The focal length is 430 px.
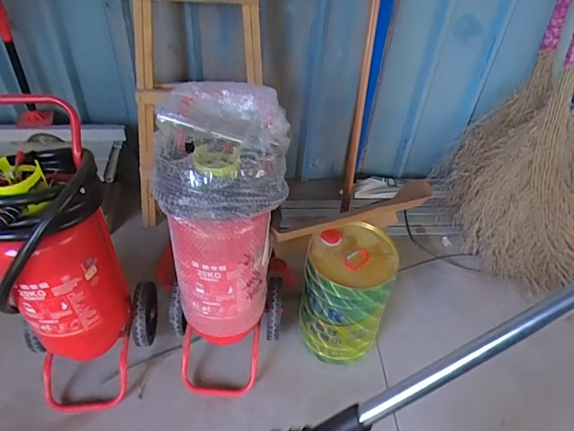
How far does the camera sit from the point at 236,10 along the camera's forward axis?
55.23 inches

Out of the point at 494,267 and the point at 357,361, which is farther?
the point at 494,267

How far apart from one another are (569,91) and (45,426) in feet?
6.665

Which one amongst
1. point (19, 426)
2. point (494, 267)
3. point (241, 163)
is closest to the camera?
point (241, 163)

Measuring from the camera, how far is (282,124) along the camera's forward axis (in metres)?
1.021

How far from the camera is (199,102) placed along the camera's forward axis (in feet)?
3.422

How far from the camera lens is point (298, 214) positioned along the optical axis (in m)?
1.882

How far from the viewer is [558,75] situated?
145.3 cm

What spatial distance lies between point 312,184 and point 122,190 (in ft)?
2.746

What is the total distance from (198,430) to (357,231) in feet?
2.549

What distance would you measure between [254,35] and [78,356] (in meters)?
1.182

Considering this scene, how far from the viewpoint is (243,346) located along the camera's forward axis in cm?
141.9

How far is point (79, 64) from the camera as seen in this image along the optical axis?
168.3cm

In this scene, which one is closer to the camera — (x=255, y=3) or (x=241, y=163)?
(x=241, y=163)

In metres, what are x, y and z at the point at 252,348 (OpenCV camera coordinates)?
(-0.115, 0.441, 1.411)

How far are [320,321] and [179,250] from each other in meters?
0.500

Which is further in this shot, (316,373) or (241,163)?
(316,373)

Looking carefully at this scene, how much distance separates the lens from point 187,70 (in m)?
1.711

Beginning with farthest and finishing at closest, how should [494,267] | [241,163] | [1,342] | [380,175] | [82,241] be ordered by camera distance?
1. [380,175]
2. [494,267]
3. [1,342]
4. [82,241]
5. [241,163]

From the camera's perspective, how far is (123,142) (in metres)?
1.736

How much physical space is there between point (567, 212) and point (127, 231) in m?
1.824

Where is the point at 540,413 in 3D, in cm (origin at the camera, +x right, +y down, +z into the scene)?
(82.7, 64.6, 138.7)

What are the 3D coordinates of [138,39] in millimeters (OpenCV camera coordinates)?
(-525, -618, 1500)
